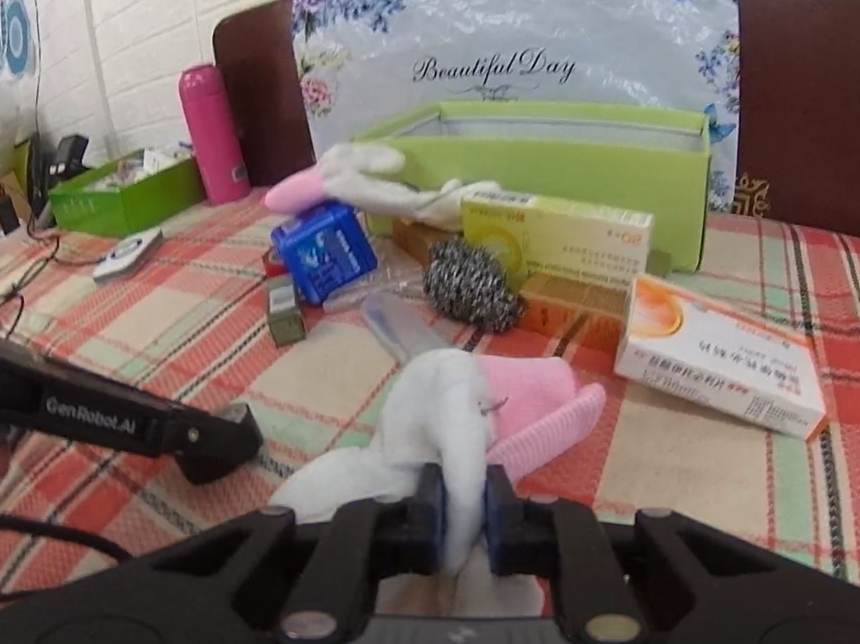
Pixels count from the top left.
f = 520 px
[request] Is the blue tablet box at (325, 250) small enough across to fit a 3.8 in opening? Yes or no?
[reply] Yes.
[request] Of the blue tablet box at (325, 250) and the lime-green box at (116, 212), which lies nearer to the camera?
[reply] blue tablet box
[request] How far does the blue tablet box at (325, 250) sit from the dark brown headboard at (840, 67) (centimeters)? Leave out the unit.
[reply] 46
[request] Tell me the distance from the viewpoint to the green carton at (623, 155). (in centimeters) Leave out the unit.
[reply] 31
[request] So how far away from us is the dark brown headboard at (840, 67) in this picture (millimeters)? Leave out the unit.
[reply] 311
